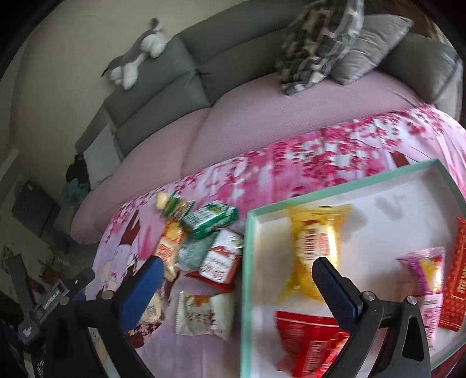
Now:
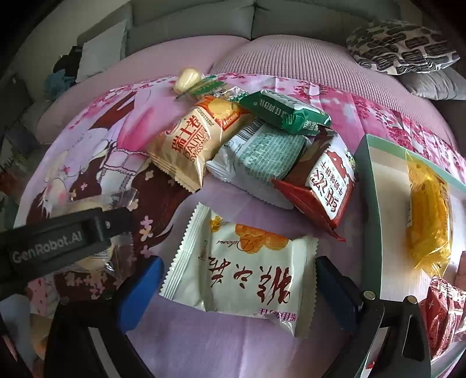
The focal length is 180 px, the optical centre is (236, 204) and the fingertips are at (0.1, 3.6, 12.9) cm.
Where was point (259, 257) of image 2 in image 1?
[202, 307]
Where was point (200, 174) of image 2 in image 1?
[173, 272]
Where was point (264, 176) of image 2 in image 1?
[194, 268]
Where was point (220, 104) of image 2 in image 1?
[172, 230]
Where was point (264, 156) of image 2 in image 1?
[193, 257]
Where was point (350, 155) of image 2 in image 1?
[236, 237]
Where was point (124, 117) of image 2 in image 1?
[137, 235]
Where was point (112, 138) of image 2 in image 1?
[135, 252]
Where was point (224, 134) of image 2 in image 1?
[180, 246]
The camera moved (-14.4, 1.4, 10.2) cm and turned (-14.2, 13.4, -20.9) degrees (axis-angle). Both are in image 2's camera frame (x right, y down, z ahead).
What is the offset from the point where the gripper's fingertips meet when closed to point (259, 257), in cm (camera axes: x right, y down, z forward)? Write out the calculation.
In image 1: (202, 307)
Lens distortion: too large to triangulate
Depth by eye ≈ 9.5 cm
Right of the camera = (x − centre x) × depth ÷ focal length = (259 − 236) × 9.5 ÷ 180 = 1.2 cm
Down from the camera = (y − centre y) × depth ÷ focal length = (257 − 204) × 9.5 ÷ 180 = 2.8 cm
From the fingertips = (right, down, depth) − fingertips = (1.2, 2.8, 9.5) − (0.1, 3.6, 12.9) = (1.1, -0.8, -3.4) cm
Between the fingers? maybe
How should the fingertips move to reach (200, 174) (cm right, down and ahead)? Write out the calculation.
In image 1: (173, 272)
Lens distortion: too large to triangulate
Depth by eye ≈ 12.4 cm
Right of the camera = (x − centre x) × depth ÷ focal length = (200 − 236) × 12.4 ÷ 180 = -2.5 cm
Down from the camera = (y − centre y) × depth ÷ focal length = (174 − 204) × 12.4 ÷ 180 = -2.1 cm
From the fingertips = (right, down, depth) − fingertips = (-2.5, -2.1, 12.4) − (0.1, 3.6, 12.9) = (-2.6, -5.7, -0.5) cm
Between the fingers? no
